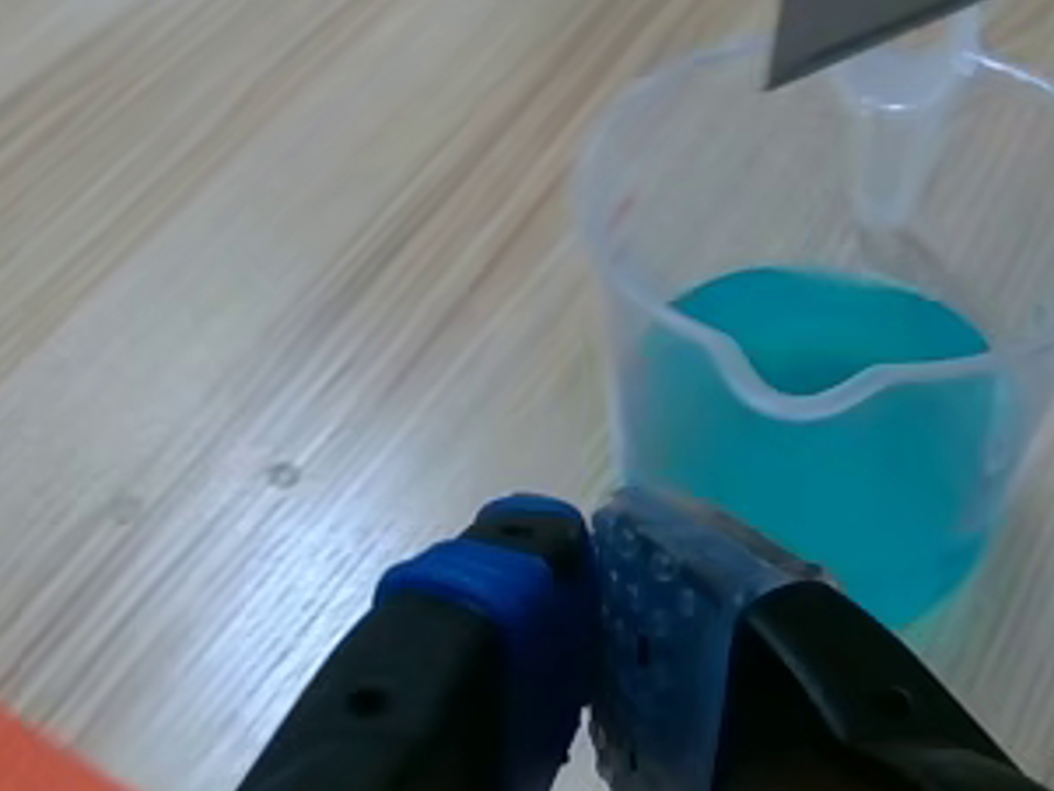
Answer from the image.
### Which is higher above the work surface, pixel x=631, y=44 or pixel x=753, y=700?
Pixel x=753, y=700

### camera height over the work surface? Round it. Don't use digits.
Twenty-four centimetres

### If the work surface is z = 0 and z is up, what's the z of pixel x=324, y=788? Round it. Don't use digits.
Seventeen centimetres

